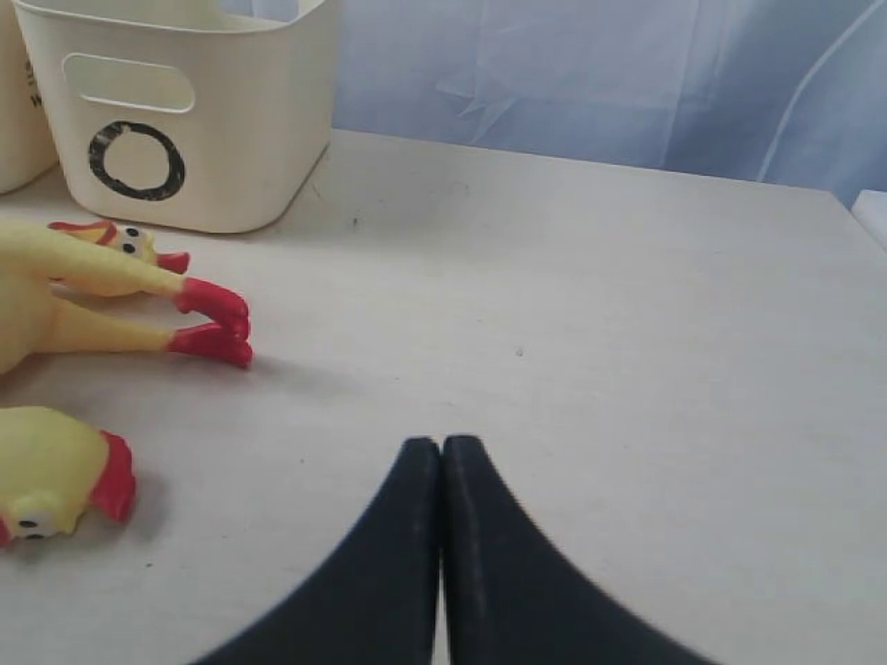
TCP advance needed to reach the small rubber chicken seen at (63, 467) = 13.7 cm
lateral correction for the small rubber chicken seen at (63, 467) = Left
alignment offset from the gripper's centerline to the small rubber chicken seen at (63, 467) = Left 15.0 cm; down 8.7 cm
